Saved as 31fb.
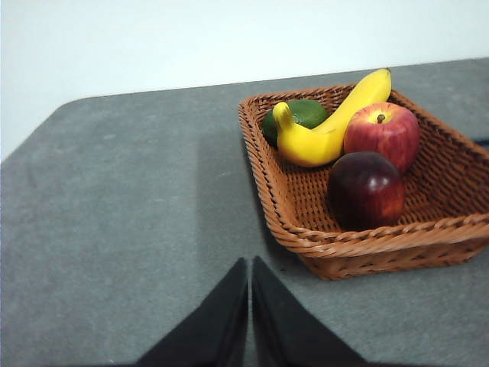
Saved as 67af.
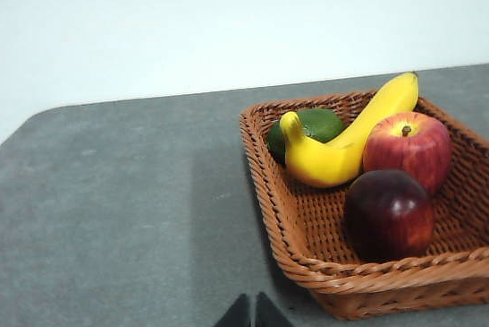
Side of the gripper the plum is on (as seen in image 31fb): right
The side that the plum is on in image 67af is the right.
